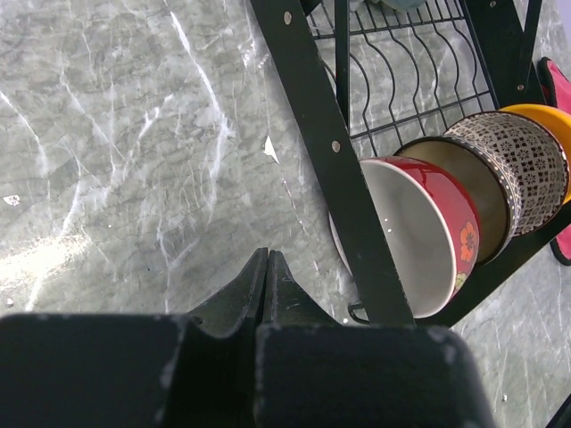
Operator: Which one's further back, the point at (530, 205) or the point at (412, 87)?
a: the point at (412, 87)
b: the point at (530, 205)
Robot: a: the point at (412, 87)
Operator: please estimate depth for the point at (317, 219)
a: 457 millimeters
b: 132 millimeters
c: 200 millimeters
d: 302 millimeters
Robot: d: 302 millimeters
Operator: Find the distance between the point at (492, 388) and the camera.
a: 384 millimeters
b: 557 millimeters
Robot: a: 384 millimeters
